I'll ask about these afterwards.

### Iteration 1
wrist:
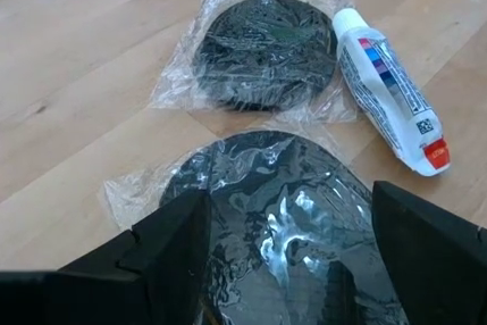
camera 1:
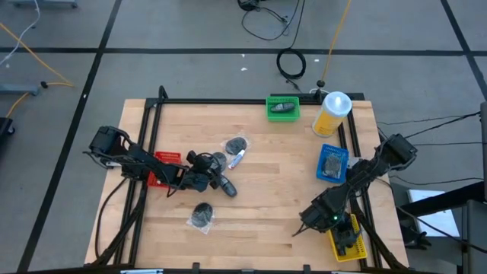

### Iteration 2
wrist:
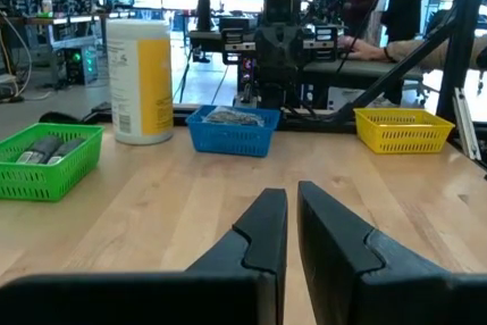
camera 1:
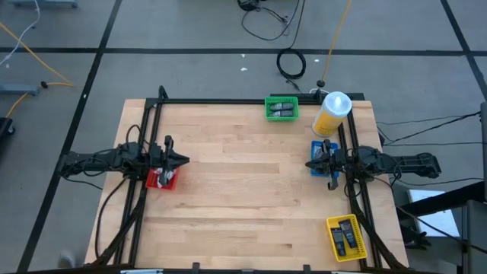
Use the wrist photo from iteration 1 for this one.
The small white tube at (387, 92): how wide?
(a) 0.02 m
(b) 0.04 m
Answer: a
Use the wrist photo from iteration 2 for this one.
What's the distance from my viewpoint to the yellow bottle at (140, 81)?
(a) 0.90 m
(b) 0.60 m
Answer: b
